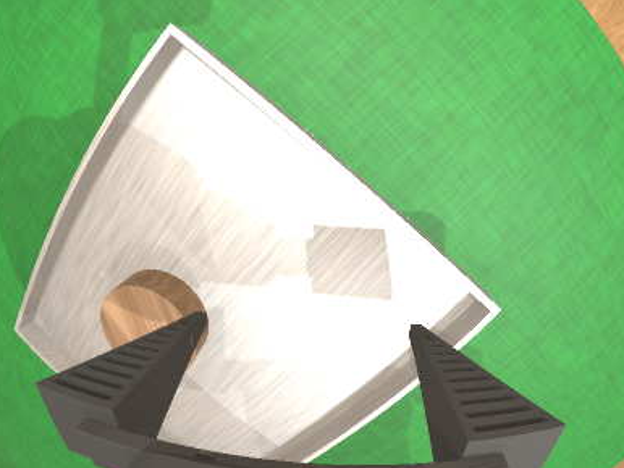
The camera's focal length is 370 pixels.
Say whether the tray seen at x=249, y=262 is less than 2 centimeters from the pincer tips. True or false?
False
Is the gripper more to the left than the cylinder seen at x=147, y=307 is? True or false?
False
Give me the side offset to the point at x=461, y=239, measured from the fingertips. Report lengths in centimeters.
Right by 7.1 centimeters
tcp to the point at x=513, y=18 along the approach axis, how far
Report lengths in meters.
Approximately 0.029 meters
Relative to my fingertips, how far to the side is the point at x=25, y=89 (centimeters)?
Left by 16.8 centimeters
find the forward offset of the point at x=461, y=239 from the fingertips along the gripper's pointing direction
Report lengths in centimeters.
Approximately 2.7 centimeters
